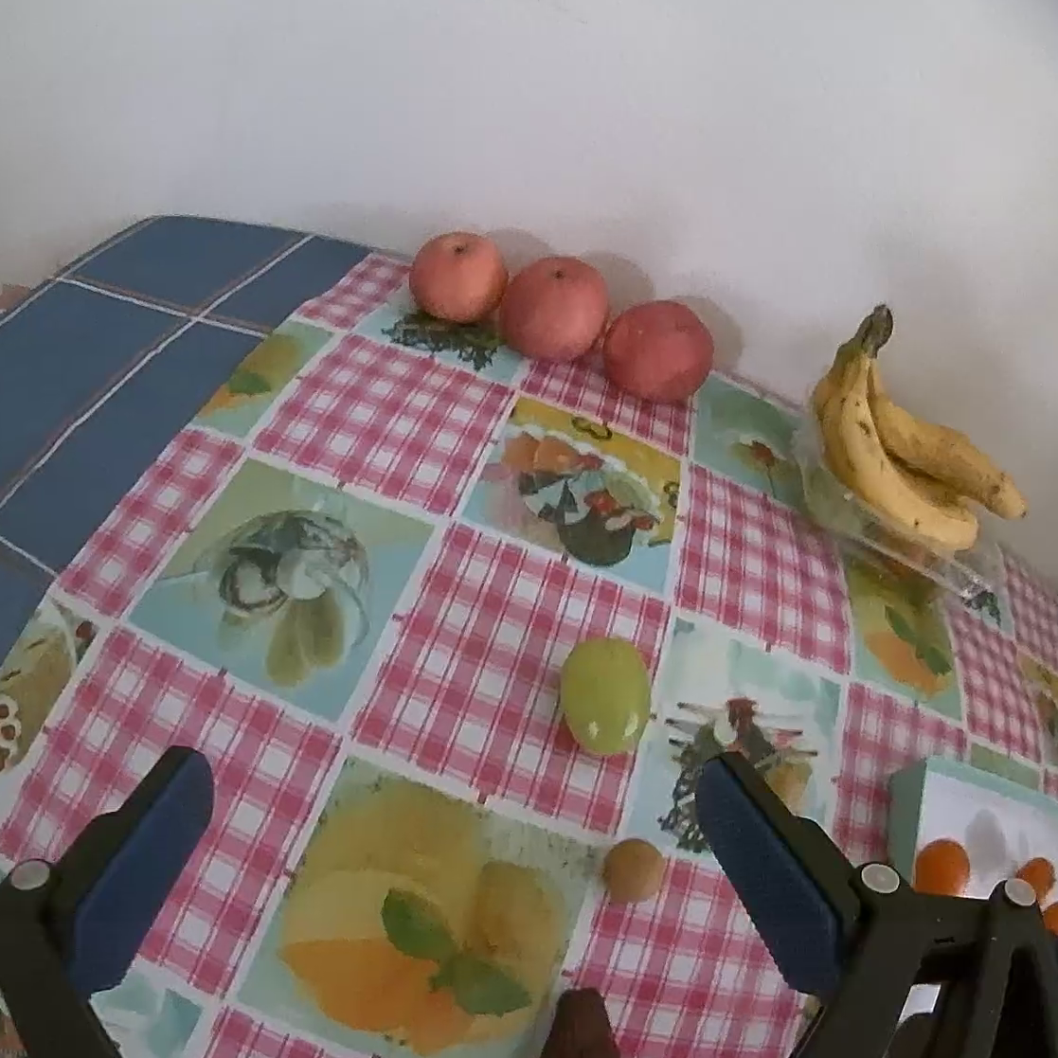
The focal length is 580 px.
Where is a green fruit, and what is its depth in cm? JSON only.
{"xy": [606, 696], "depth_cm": 22.3}
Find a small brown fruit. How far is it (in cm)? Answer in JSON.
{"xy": [632, 871], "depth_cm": 19.9}
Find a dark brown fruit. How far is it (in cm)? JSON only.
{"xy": [578, 1056], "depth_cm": 15.0}
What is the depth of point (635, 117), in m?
0.304
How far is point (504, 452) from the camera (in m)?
0.326
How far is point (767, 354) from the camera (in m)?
0.400
